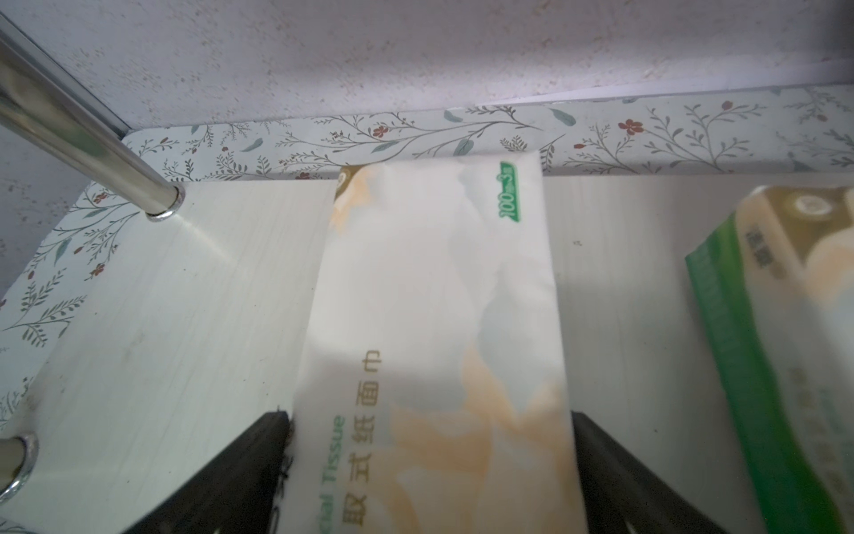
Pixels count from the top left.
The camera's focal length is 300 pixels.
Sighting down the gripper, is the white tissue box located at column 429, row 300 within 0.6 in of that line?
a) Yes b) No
b
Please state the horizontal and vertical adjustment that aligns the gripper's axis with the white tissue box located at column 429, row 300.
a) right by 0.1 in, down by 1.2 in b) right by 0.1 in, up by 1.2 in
b
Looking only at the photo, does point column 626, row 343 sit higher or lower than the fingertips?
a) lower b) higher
b
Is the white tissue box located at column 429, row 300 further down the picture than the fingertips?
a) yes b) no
b
